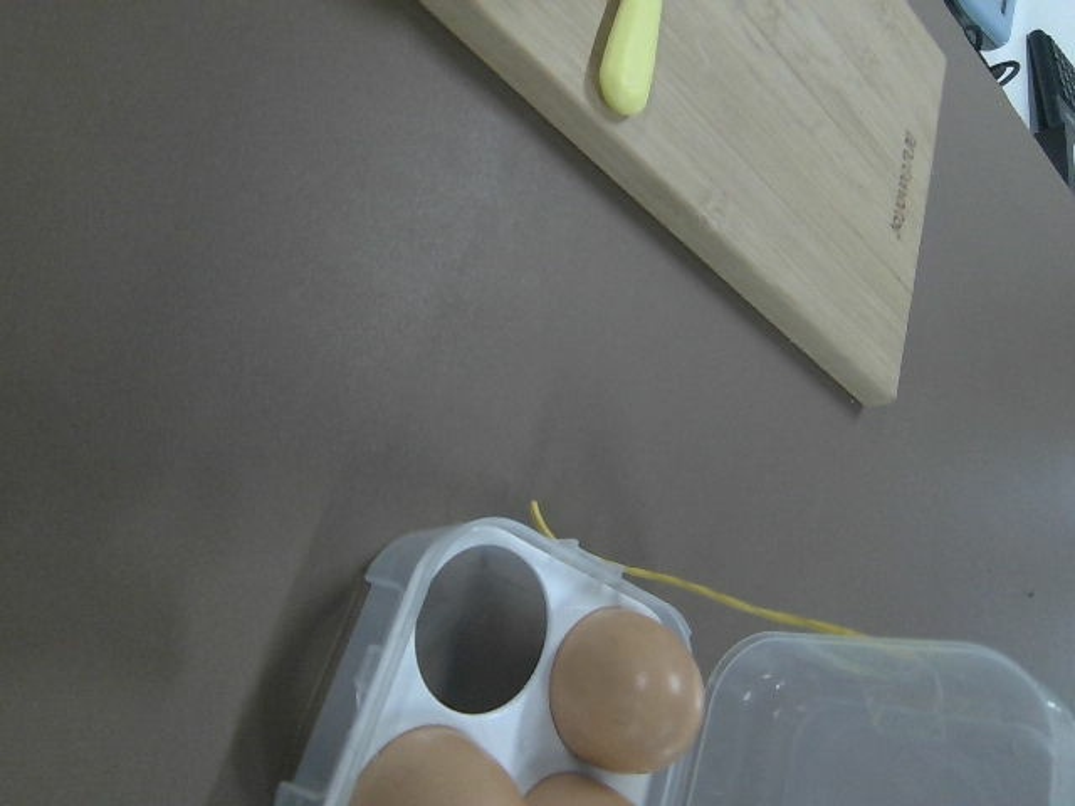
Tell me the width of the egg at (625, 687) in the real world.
about 4 cm
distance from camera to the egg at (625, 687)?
about 20 cm
